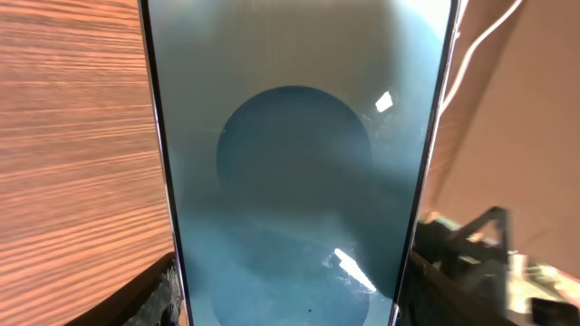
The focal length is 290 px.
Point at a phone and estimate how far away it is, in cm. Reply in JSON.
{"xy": [299, 81], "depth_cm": 6.9}
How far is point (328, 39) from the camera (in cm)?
6.6
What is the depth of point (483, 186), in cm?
75.4
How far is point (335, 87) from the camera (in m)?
0.07
